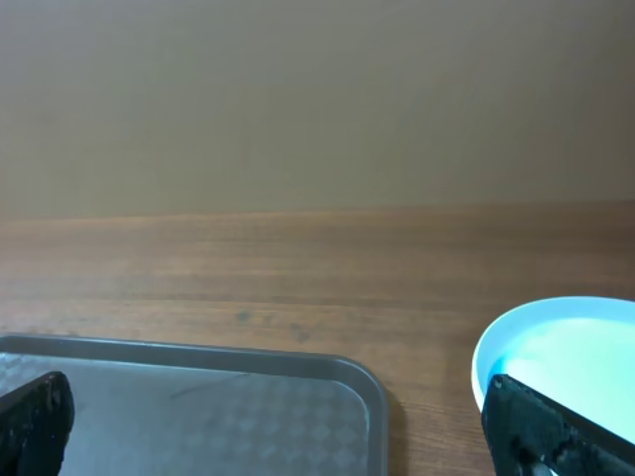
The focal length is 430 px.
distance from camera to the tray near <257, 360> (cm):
35.4
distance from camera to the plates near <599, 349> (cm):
34.0
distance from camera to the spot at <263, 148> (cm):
59.1
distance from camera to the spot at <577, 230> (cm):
52.1
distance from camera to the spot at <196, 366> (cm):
35.9
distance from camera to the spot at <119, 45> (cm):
53.9
